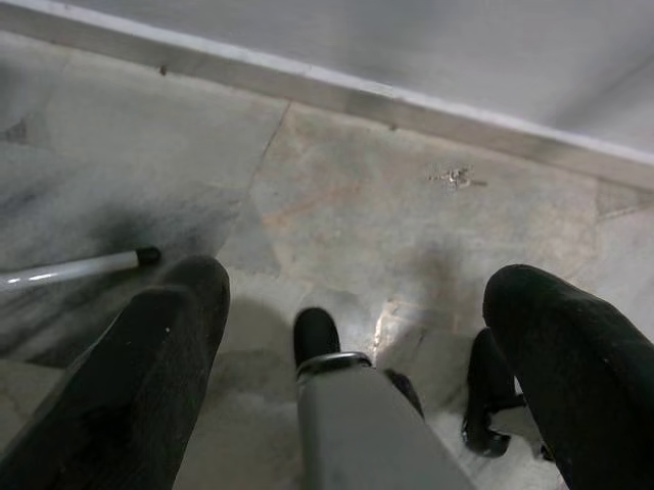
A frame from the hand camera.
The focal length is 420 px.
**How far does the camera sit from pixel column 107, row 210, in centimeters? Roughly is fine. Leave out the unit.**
64

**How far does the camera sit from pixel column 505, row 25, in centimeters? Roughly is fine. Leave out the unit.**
45

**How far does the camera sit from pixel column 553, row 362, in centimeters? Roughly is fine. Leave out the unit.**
8

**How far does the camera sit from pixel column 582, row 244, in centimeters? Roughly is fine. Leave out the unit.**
71

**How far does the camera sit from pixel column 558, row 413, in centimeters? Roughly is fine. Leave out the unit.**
7

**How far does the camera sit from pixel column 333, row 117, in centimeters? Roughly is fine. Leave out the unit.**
69

